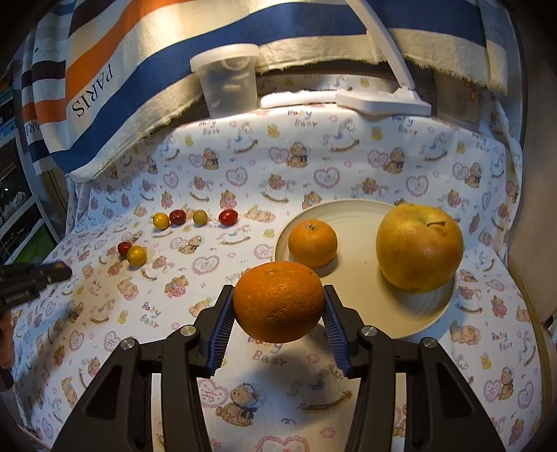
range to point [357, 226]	260 millimetres.
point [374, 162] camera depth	249 millimetres.
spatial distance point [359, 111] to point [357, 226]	145 millimetres.
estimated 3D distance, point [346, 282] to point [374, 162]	161 millimetres.
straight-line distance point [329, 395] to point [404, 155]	278 millimetres.
